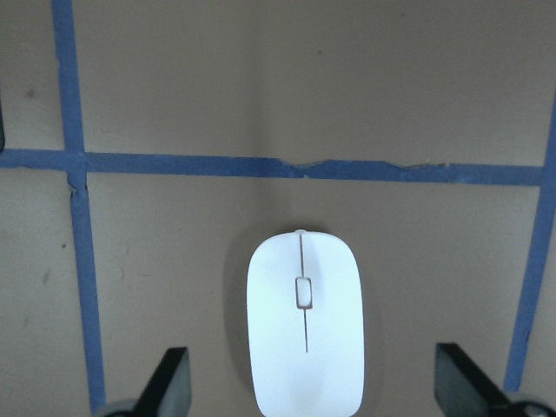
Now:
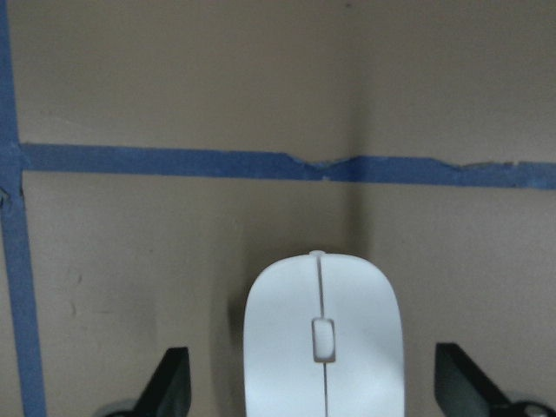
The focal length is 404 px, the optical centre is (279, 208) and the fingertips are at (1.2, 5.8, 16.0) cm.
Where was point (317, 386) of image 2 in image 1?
[299, 326]
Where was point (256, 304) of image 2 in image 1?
[255, 268]
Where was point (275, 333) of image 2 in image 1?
[269, 288]
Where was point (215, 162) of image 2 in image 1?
[225, 165]
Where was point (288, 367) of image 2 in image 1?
[278, 312]
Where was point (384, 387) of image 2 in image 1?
[348, 326]
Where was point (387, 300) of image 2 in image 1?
[350, 265]
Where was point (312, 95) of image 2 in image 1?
[295, 117]
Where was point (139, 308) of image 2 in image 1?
[171, 272]
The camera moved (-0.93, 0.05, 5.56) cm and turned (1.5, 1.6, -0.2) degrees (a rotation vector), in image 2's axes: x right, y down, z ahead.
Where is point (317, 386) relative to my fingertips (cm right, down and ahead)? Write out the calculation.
In image 1: (299, 326)
Lens distortion: small
Corrected for the turn = (299, 326) rotated by (-1.5, -1.6, 0.2) degrees = (287, 337)
Shift in y = 337 − 386 = -49 px
Pixels from centre = 337 − 208 = 129 px
Depth = (focal length × move down − pixels from centre × move ahead) ÷ shift = (404 × 0.05 − 129 × 5.56) ÷ (-49) = (20.2 − 717.24) ÷ (-49) = -697.04 ÷ (-49) = 14.2 cm
Right of the camera = (x − centre x) × depth ÷ focal length = (317 − 279) × 14.2 ÷ 404 = 1.3 cm
Down from the camera = (y − centre y) × depth ÷ focal length = (386 − 208) × 14.2 ÷ 404 = 6.3 cm
Offset = (right, down, depth) − fingertips = (1.3, 6.3, 14.2) − (1.2, 5.8, 16.0) = (0.1, 0.5, -1.8) cm
Would the fingertips close on that exact spot? yes
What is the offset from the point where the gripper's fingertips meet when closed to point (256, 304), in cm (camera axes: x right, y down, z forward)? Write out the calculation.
In image 1: (255, 268)
Lens distortion: small
Corrected for the turn = (255, 268) rotated by (-1.5, -1.6, 0.2) degrees = (243, 279)
Shift in y = 279 − 304 = -25 px
Pixels from centre = 279 − 208 = 71 px
Depth = (focal length × move down − pixels from centre × move ahead) ÷ shift = (404 × 0.05 − 71 × 5.56) ÷ (-25) = (20.2 − 394.76) ÷ (-25) = -374.56 ÷ (-25) = 15.0 cm
Right of the camera = (x − centre x) × depth ÷ focal length = (256 − 279) × 15.0 ÷ 404 = -0.9 cm
Down from the camera = (y − centre y) × depth ÷ focal length = (304 − 208) × 15.0 ÷ 404 = 3.6 cm
Offset = (right, down, depth) − fingertips = (-0.9, 3.6, 15.0) − (1.2, 5.8, 16.0) = (-2.1, -2.2, -1.0) cm
Would the fingertips close on that exact spot? no
